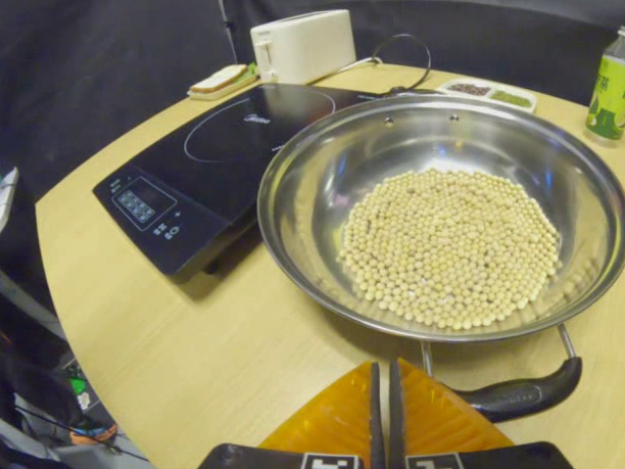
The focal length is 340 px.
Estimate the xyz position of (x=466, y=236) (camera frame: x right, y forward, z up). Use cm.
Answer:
(12.6, 24.7, -0.2)

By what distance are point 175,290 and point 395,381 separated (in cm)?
23.9

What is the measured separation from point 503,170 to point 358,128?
0.501 feet

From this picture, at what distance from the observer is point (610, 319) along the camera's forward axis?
16.3cm

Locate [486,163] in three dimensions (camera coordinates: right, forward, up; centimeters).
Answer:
(17.2, 28.6, 8.2)

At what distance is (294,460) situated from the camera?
0.066 meters

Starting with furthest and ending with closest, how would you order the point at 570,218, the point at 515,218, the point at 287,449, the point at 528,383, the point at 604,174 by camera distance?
the point at 515,218, the point at 570,218, the point at 604,174, the point at 528,383, the point at 287,449

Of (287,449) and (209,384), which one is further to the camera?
(209,384)

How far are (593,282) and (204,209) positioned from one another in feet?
1.025

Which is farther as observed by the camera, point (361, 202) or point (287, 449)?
point (361, 202)

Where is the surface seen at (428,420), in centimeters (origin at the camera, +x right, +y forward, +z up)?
(3.6, 8.8, -7.2)

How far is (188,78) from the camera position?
92.1 cm

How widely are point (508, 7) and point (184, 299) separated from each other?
807 millimetres

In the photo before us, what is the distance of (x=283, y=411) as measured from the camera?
191mm

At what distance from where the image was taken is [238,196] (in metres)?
0.293

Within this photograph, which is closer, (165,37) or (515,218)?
(515,218)

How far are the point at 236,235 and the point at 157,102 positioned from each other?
2.971 feet

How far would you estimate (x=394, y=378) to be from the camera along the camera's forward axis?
12.1 cm

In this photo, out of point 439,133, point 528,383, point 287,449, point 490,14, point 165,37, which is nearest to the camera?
point 287,449

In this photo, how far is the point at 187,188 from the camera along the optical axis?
0.319 meters

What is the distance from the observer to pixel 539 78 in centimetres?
50.3

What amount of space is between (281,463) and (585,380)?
0.209 metres

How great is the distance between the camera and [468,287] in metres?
0.216
